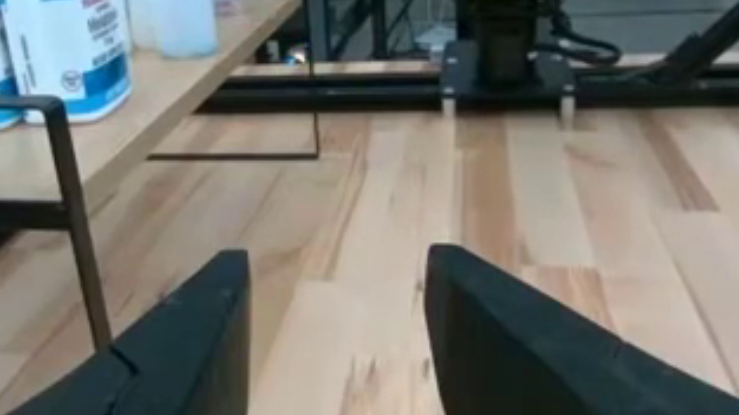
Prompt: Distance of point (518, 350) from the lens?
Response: Close to 78 millimetres.

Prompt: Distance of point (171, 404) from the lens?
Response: Close to 63 millimetres.

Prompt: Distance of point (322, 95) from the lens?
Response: Close to 767 millimetres.

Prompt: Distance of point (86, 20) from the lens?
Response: Close to 293 millimetres.

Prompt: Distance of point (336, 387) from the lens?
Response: Close to 382 millimetres.

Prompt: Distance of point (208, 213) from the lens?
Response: Close to 565 millimetres.

